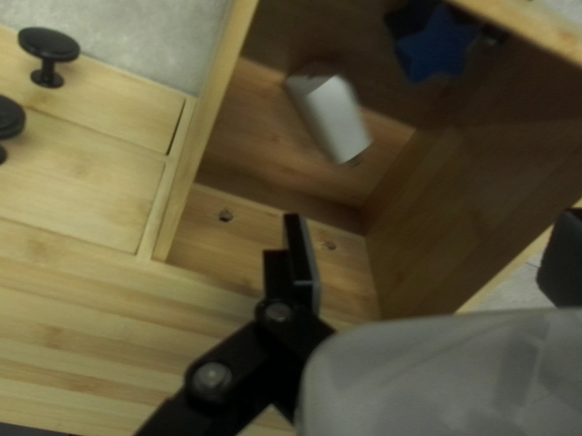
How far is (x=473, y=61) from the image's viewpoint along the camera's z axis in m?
0.273

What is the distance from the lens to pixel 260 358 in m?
0.103

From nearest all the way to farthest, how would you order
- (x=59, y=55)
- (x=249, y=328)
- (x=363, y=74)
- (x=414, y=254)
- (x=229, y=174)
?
(x=249, y=328)
(x=59, y=55)
(x=414, y=254)
(x=363, y=74)
(x=229, y=174)

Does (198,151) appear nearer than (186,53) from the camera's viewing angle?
Yes

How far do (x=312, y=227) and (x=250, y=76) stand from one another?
0.112m

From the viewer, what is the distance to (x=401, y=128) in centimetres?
31.4

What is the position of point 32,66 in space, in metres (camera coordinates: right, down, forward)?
(-0.152, -0.089, 0.250)

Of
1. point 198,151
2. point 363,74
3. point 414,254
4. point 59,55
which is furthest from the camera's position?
point 363,74

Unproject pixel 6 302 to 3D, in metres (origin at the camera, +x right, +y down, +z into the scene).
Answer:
(-0.132, 0.039, 0.194)

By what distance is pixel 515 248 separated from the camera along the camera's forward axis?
199 millimetres

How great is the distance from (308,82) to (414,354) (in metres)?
0.224

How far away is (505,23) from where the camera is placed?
0.131m

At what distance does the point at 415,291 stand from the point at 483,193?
0.220 ft

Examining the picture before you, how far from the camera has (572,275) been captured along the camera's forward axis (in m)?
0.147

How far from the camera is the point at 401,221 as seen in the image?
0.967 feet

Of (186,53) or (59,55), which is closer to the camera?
(59,55)

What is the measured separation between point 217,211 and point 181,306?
9.3cm

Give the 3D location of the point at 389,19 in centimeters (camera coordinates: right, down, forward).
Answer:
(5.8, -11.7, 26.2)

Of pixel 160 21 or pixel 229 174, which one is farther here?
pixel 229 174

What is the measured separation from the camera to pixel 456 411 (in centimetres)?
7.0

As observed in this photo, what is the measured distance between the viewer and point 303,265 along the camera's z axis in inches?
4.80

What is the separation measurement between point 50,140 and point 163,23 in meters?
0.111

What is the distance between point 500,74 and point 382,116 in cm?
8.1
